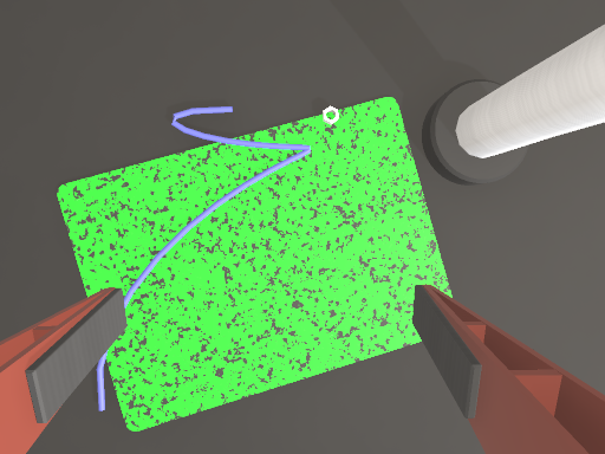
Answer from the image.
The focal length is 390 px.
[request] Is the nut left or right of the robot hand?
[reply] It's right for the nut.
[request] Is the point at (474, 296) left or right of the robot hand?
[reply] It's right for the point at (474, 296).
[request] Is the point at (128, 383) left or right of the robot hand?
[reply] It's left for the point at (128, 383).
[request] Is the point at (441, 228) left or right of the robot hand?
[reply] It's right for the point at (441, 228).
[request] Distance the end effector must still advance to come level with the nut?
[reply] 23.9 cm ahead.
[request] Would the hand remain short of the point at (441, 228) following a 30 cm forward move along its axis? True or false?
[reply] false
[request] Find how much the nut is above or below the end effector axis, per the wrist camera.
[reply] 6.6 cm up.
